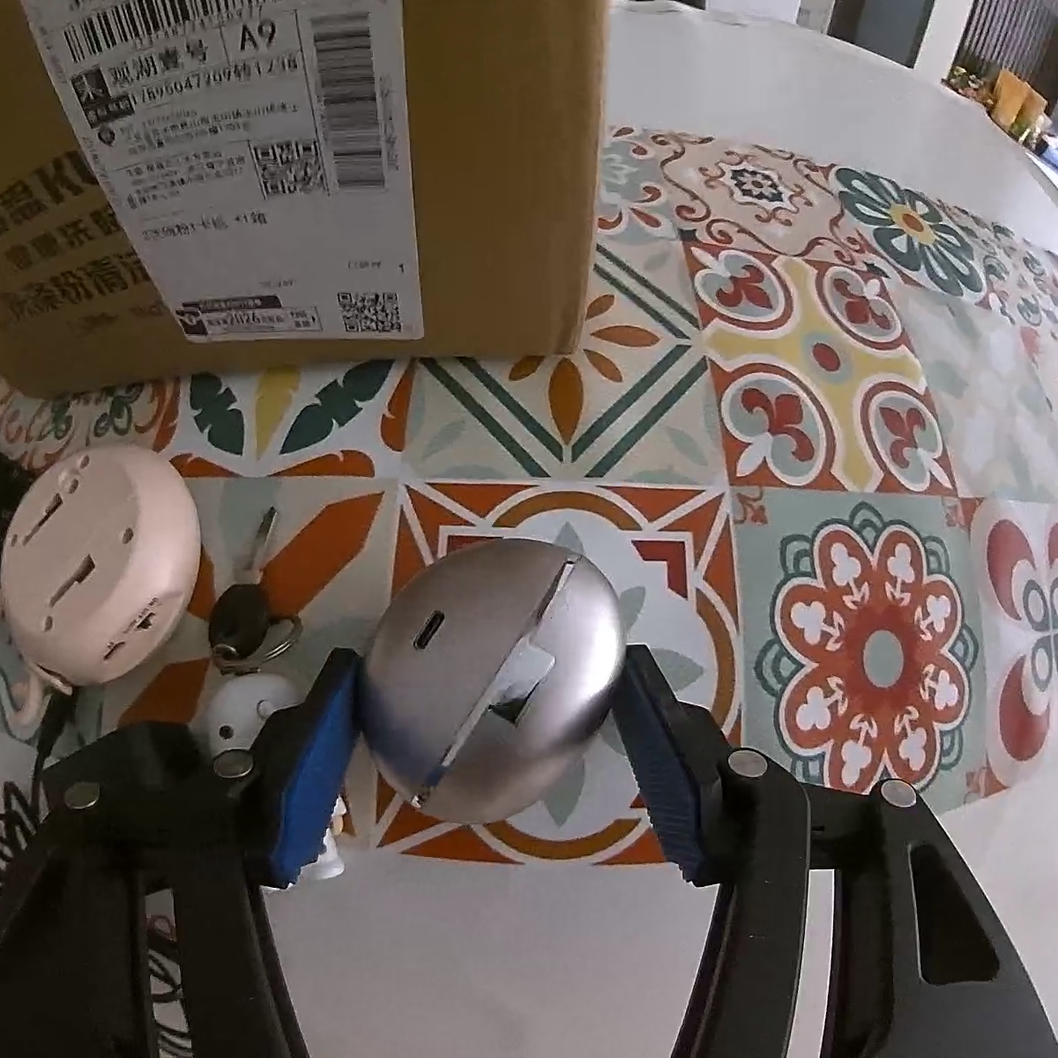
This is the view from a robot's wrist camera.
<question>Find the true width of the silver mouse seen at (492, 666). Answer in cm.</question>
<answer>Roughly 4.9 centimeters.</answer>
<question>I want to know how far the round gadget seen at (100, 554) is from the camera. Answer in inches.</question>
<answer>Roughly 4.4 inches.</answer>
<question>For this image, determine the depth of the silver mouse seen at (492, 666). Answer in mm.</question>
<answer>Roughly 97 millimeters.</answer>
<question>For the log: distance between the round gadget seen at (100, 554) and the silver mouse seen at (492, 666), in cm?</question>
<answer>Roughly 10.2 centimeters.</answer>
